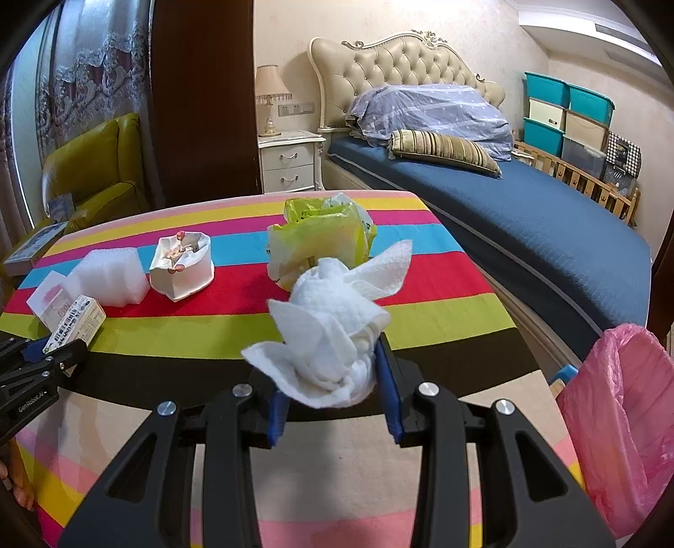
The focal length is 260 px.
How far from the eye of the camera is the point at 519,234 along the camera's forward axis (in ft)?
1.98

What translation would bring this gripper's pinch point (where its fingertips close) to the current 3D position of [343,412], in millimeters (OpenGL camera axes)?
(3, -41, -7)

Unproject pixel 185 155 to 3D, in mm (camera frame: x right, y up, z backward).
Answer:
(-390, 318, -539)

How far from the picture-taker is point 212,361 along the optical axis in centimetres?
16.1

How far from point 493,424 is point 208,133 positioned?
0.73 m

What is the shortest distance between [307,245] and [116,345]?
18.9cm

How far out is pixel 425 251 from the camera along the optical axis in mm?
266

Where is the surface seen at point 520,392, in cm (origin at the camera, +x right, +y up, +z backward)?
(12.9, -8.0, -13.5)

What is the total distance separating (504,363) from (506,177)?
1313 mm

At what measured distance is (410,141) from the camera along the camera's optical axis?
3.500 ft

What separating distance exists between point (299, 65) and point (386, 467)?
6.594 ft

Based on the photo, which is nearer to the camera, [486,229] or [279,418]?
[279,418]

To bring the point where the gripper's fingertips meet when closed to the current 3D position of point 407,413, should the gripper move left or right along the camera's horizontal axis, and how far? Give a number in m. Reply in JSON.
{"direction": "right", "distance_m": 0.021}

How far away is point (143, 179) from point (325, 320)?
1.80 m

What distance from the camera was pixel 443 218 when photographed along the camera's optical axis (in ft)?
2.85

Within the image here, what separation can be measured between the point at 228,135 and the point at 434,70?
6.526 ft

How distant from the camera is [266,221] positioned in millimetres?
321

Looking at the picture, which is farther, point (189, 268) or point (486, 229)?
point (486, 229)

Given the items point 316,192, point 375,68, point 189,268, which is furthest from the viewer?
point 375,68

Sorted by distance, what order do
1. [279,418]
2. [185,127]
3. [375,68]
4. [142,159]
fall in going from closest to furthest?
[279,418] < [185,127] < [142,159] < [375,68]

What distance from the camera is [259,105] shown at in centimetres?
136.7

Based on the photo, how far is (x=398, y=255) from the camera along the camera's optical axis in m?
0.15

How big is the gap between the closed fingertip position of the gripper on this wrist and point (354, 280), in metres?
0.04

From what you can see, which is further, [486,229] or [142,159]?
[142,159]

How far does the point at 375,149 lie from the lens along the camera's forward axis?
1301mm

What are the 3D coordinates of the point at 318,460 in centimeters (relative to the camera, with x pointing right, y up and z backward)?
(-1.0, -9.7, -11.3)

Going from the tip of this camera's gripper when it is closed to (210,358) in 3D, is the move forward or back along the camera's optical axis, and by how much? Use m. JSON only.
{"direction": "forward", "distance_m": 0.033}
